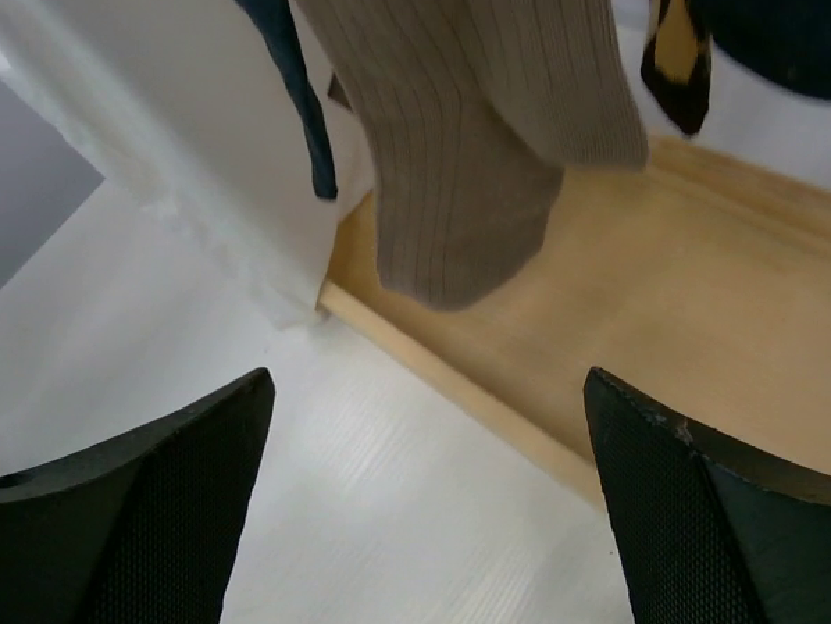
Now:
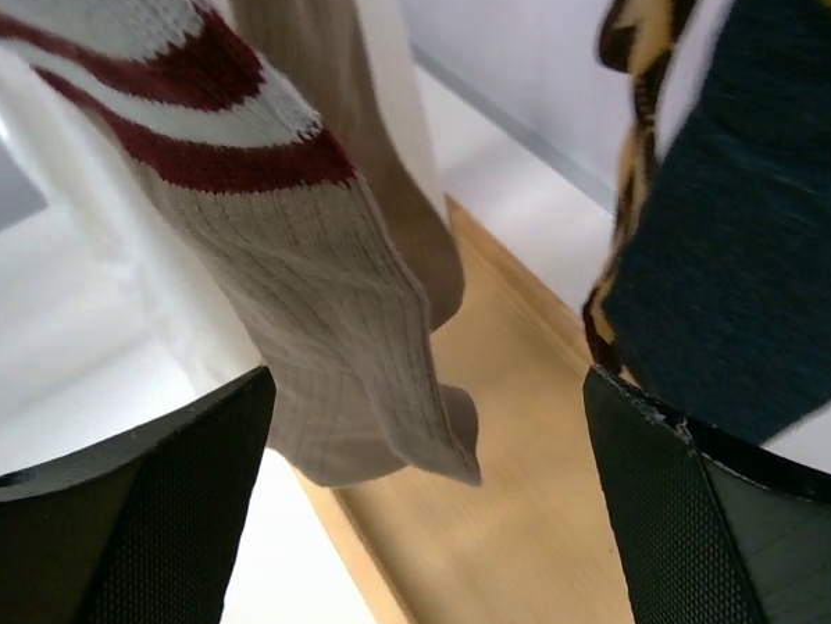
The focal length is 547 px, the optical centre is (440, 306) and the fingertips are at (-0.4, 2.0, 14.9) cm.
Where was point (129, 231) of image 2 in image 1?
[162, 154]
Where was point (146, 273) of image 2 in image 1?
[189, 199]
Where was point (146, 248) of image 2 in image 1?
[182, 166]
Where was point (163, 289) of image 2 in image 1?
[210, 214]
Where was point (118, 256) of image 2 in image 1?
[158, 189]
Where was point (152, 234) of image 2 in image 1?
[182, 149]
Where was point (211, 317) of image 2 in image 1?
[266, 231]
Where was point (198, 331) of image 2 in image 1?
[258, 248]
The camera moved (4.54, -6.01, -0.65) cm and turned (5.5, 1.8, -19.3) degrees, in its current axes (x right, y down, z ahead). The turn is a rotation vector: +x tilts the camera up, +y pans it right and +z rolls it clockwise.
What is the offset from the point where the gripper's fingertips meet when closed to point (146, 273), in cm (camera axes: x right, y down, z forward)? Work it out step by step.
Match in image 1: (189, 199)
Lens distortion: small
Without the rotation = (189, 199) rotated by (-5.5, -1.8, 19.3) degrees = (214, 172)
Parallax in y = 172 - 273 = -101 px
Pixels from centre = 172 - 306 = -134 px
Depth = (focal length × move down - pixels from centre × move ahead) / parallax = (547 × (-6.01) - (-134) × (-0.65)) / (-101) = (-3287.47 - 87.1) / (-101) = -3374.57 / (-101) = 33.4 cm
Right of the camera ≈ -18.1 cm
Down from the camera ≈ -2.1 cm
Offset = (right, down, depth) - fingertips = (-18.1, -2.1, 33.4) - (-0.4, 2.0, 14.9) = (-17.7, -4.1, 18.5) cm
Between the fingers? no
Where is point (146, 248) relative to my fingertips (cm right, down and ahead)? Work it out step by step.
Match in image 1: (182, 166)
Lens distortion: small
Without the rotation = (182, 166) rotated by (-5.5, -1.8, 19.3) degrees = (220, 140)
Parallax in y = 140 - 248 = -108 px
Pixels from centre = 140 - 306 = -166 px
Depth = (focal length × move down - pixels from centre × move ahead) / parallax = (547 × (-6.01) - (-166) × (-0.65)) / (-108) = (-3287.47 - 107.9) / (-108) = -3395.37 / (-108) = 31.4 cm
Right of the camera ≈ -17.0 cm
Down from the camera ≈ -3.4 cm
Offset = (right, down, depth) - fingertips = (-17.0, -3.4, 31.4) - (-0.4, 2.0, 14.9) = (-16.6, -5.4, 16.5) cm
Between the fingers? no
